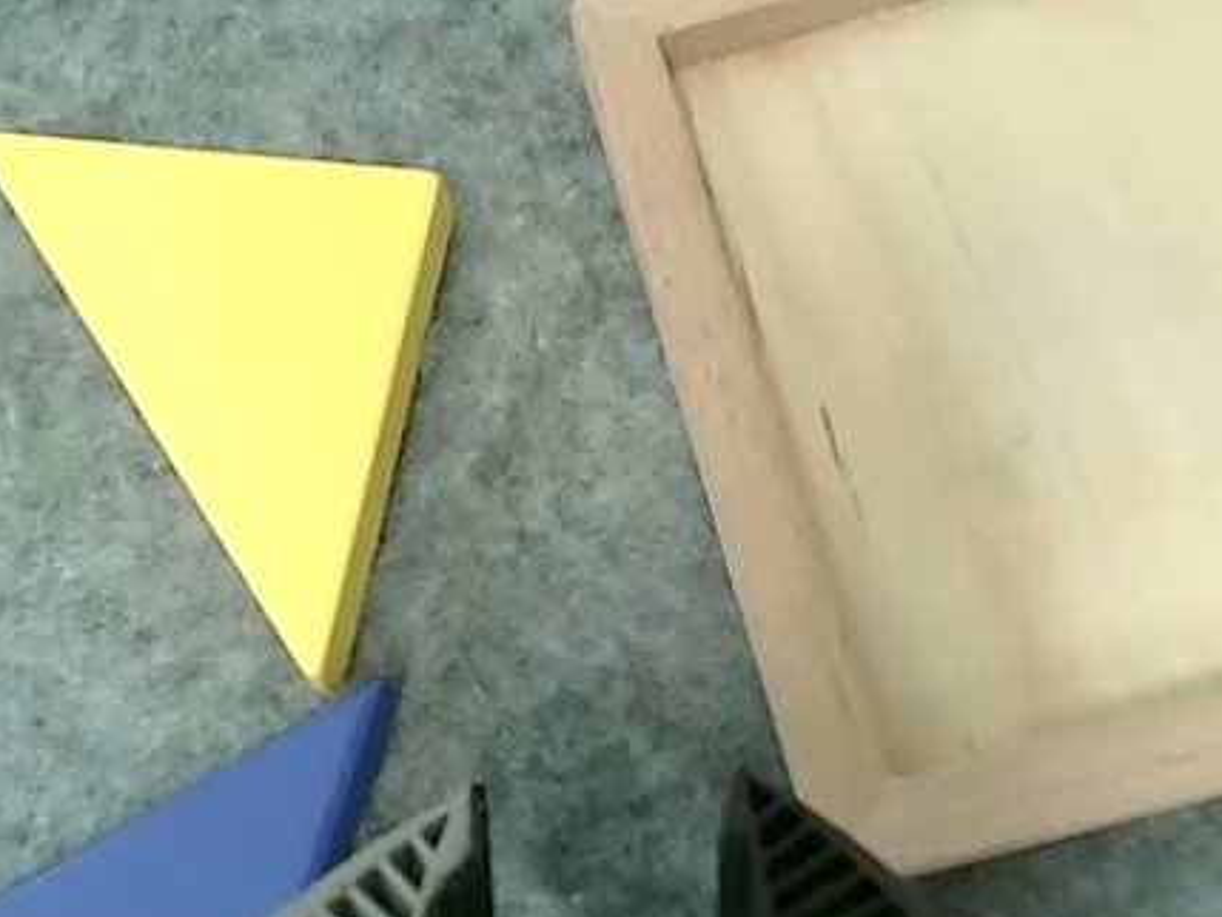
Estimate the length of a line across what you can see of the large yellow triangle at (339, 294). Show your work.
True size ≈ 4.3 cm
Edges: (142, 417), (449, 226)
Apparent size = √((449 − 142)² + (417 − 226)²) = 362 px
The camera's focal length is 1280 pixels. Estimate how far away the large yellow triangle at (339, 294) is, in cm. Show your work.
Depth = focal length × true size / apparent size = 1280 × 4.3 / 362 = 15.2 cm
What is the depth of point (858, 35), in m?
0.157
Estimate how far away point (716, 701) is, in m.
0.145
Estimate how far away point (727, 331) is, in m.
0.150
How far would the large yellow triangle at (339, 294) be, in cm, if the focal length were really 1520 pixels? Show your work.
Depth = focal length × true size / apparent size = 1520 × 4.3 / 362 = 18.1 cm
